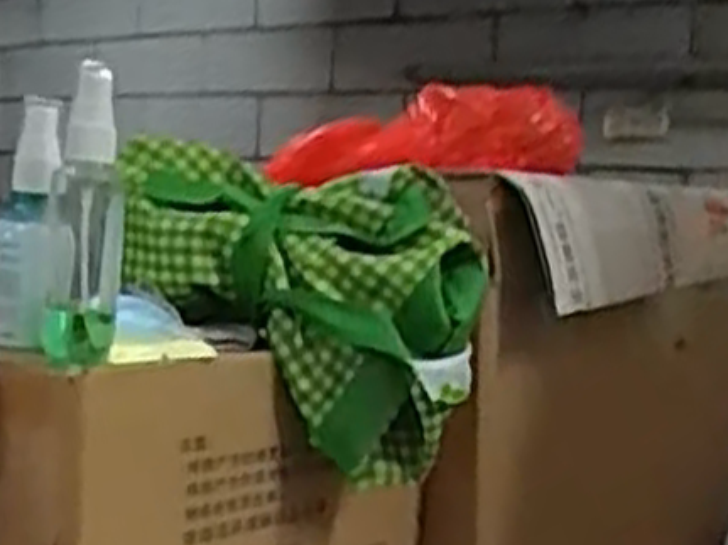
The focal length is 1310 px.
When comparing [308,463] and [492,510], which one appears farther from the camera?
[492,510]

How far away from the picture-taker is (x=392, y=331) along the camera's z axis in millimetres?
675

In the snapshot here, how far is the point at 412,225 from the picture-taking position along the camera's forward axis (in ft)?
2.28

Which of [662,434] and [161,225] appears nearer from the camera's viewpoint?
[161,225]

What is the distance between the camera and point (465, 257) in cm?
69.1

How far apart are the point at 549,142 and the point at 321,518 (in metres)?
0.30

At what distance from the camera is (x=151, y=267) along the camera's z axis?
2.354 feet

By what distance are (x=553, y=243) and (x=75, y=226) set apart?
294mm

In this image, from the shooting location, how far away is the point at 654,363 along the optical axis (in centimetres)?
95.4

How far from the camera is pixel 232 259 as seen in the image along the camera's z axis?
71.8 cm

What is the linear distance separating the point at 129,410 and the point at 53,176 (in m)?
0.12

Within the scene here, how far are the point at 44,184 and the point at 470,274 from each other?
0.22m

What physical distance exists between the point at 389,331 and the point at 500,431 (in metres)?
0.16

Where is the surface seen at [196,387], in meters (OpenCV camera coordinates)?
(-0.081, 0.056, 0.636)

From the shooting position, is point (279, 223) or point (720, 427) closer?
point (279, 223)

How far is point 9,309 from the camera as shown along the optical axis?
2.081 ft

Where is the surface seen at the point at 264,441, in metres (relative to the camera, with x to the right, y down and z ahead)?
(-0.051, 0.087, 0.673)

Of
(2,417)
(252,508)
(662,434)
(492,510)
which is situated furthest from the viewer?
(662,434)

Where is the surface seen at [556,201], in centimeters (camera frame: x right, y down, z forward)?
(11.7, -4.3, 80.7)

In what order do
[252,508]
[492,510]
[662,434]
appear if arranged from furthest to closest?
[662,434]
[492,510]
[252,508]

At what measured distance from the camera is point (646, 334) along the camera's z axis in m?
0.94

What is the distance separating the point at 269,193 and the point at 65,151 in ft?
0.52

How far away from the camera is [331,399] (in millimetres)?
679
